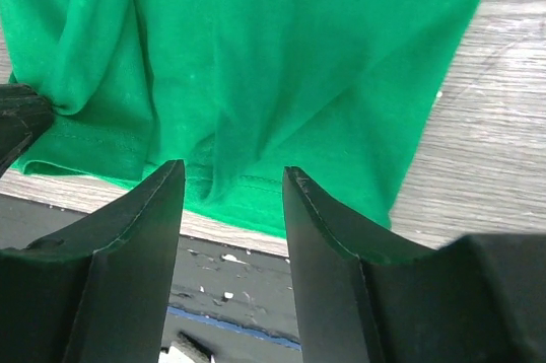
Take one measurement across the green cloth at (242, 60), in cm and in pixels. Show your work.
True size ≈ 20.3 cm
Opposite edges: (11, 60), (450, 60)
Size in the image = 450 - 11 = 439 px
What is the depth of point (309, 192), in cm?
11.0
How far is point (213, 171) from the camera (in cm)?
18.2
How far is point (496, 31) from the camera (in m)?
0.143
